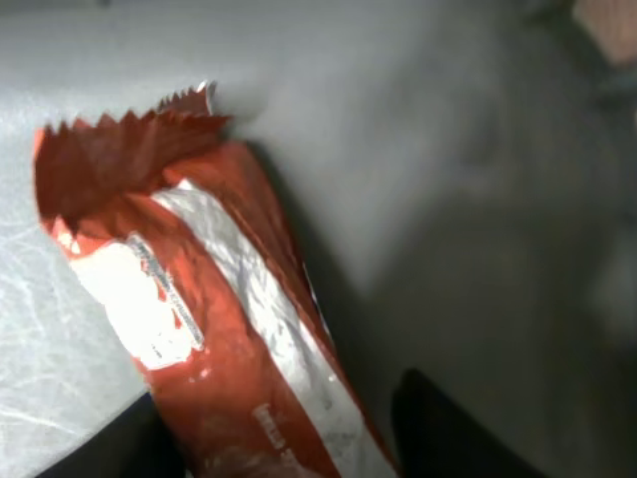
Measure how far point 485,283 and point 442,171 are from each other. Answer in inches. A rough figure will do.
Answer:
Looks like 1 in.
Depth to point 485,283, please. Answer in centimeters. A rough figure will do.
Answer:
Roughly 10 cm from the viewpoint.
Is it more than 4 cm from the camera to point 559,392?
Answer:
Yes
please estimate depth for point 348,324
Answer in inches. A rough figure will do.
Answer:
I'd estimate 4 in.
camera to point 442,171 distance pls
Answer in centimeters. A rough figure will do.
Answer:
The depth is 10 cm.
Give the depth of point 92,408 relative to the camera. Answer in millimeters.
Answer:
That's 87 mm.
